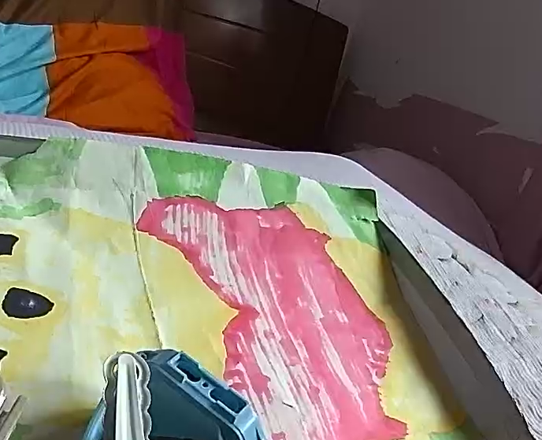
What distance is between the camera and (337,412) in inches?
8.18

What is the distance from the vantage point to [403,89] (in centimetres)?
148.1

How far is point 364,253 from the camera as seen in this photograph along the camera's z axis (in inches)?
13.12

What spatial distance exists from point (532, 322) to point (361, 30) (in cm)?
150.5

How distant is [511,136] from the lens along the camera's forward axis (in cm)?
111.2

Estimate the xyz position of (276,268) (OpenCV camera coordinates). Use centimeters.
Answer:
(0.3, 2.8, 28.7)

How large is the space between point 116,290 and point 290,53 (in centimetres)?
150.1

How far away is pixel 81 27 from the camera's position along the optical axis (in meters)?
1.078

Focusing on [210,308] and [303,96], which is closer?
[210,308]

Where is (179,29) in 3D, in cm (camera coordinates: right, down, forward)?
(-22.7, -56.6, 133.2)

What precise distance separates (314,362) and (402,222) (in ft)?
0.740

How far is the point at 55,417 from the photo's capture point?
142mm

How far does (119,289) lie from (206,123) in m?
1.355

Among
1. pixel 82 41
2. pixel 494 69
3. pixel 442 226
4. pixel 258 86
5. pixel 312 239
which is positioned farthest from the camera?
pixel 258 86

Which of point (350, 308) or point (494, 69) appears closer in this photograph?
point (350, 308)

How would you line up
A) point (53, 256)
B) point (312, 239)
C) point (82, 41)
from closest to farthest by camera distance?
point (53, 256)
point (312, 239)
point (82, 41)

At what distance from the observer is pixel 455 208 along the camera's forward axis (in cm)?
107.3

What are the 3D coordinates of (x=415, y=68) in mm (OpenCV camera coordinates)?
(475, -489, 1447)

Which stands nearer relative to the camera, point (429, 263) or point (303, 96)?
point (429, 263)

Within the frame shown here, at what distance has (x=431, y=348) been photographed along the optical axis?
0.288 metres

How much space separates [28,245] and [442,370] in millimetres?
245

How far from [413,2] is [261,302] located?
153.7 cm

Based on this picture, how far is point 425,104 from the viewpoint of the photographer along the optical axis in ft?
4.587
